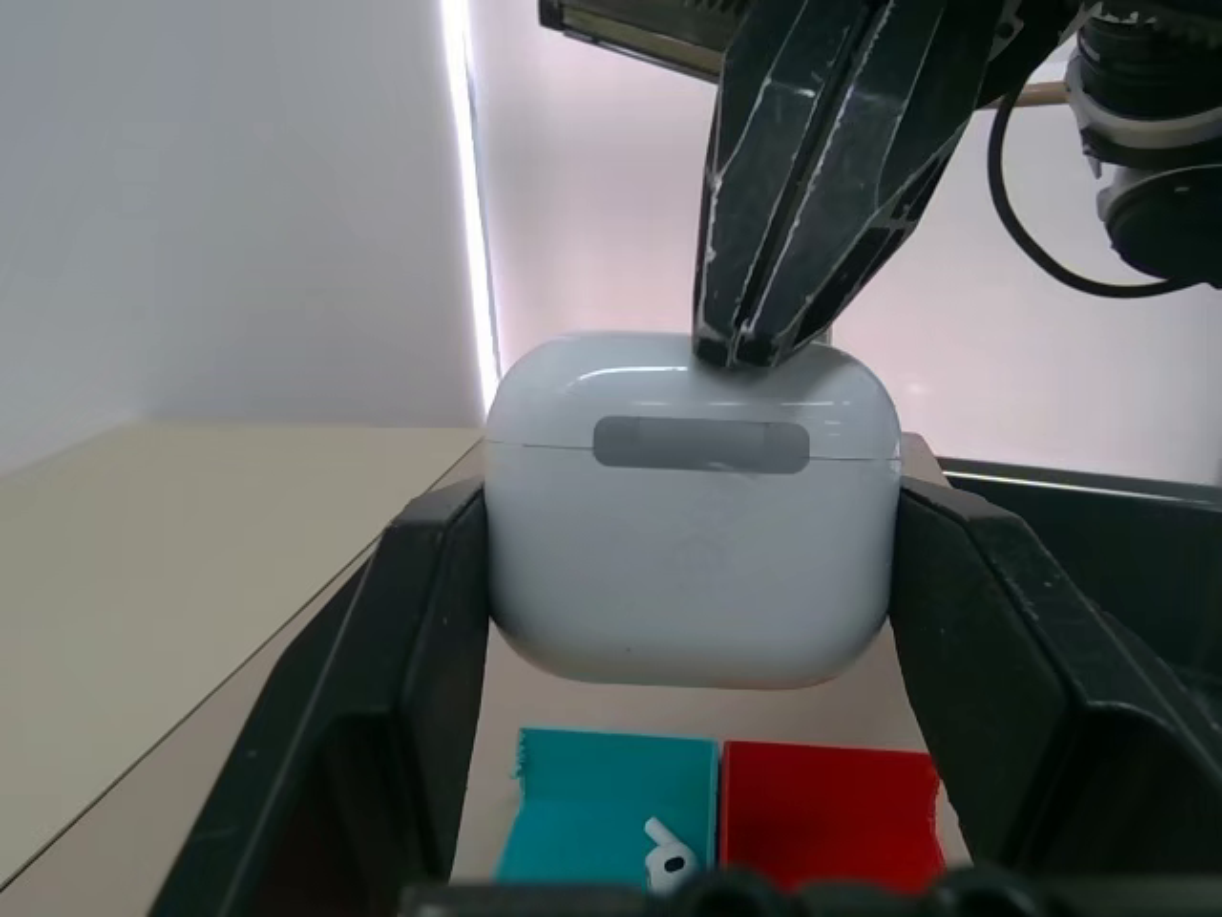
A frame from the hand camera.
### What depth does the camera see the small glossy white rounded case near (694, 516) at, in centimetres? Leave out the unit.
8.6

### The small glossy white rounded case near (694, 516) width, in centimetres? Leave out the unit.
4.8

